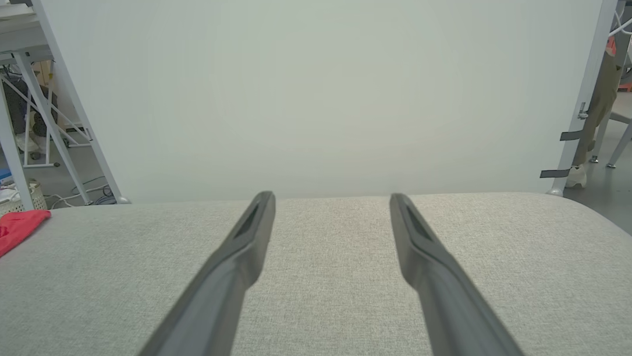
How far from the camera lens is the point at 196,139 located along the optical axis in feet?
2.380

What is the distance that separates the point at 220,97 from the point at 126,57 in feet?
0.765

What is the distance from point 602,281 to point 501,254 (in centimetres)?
9.7

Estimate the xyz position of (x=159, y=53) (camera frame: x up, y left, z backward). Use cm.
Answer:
(27.9, 34.9, -63.4)

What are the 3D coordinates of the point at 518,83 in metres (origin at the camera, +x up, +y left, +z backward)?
(0.194, -0.416, -0.568)

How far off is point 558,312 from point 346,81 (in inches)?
20.22

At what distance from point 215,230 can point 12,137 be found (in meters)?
1.119

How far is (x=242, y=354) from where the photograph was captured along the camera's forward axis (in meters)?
0.245

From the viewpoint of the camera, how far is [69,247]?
1.355ft

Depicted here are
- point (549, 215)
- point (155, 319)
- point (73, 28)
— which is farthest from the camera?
point (73, 28)

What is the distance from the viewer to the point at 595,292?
268mm

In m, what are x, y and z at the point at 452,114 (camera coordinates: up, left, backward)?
(0.139, -0.299, -0.615)

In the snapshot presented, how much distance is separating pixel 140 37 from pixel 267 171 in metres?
0.411

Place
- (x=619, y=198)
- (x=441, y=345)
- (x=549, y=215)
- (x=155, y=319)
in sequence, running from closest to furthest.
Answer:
(x=441, y=345) < (x=155, y=319) < (x=549, y=215) < (x=619, y=198)

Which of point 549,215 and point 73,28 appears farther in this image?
point 73,28

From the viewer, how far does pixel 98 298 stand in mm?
317

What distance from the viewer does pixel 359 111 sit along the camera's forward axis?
2.096ft

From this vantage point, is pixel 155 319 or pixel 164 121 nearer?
pixel 155 319

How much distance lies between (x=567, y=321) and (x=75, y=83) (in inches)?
39.77

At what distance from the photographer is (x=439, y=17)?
534 mm

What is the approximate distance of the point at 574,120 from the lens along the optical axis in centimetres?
58.6

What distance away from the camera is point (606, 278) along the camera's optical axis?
283 millimetres
